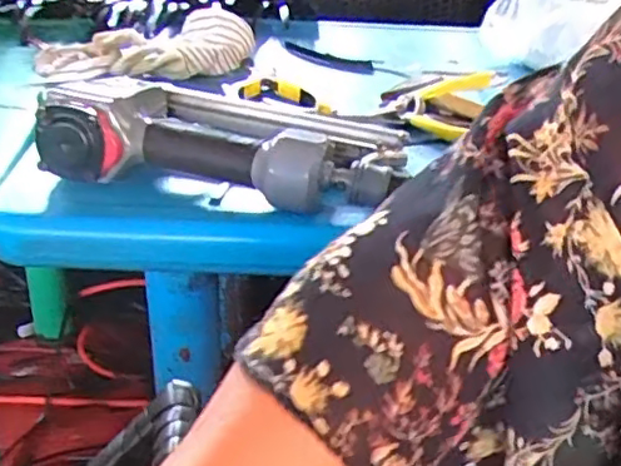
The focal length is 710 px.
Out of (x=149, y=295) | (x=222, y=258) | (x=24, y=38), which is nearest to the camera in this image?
(x=222, y=258)

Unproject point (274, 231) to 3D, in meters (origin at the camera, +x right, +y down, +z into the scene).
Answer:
(-0.024, -0.001, 0.473)

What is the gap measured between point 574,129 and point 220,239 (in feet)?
0.955

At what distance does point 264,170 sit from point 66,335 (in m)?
0.852

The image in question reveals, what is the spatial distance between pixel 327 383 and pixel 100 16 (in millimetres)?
898

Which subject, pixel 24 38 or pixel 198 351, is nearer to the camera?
pixel 198 351

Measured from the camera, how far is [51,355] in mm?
1143

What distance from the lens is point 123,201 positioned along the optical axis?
1.605 ft

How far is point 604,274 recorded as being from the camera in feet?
0.699

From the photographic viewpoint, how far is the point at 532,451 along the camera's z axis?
239 millimetres

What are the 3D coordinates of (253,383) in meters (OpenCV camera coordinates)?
(-0.018, 0.048, 0.228)

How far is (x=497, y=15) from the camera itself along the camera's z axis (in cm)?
87.3

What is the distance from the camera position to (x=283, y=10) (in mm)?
972

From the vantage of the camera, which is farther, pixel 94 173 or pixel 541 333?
pixel 94 173

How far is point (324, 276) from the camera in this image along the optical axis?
0.798 ft

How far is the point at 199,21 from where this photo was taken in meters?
0.824

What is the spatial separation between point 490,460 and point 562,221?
0.375ft

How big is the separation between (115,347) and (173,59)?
1.950 ft

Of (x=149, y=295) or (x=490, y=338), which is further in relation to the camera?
(x=149, y=295)

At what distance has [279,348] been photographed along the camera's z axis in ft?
0.762

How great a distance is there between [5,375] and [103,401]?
169mm

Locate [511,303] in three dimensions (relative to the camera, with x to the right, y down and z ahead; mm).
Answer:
(66, 23, 239)

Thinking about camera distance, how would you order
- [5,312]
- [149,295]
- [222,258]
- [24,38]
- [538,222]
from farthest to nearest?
1. [5,312]
2. [24,38]
3. [149,295]
4. [222,258]
5. [538,222]
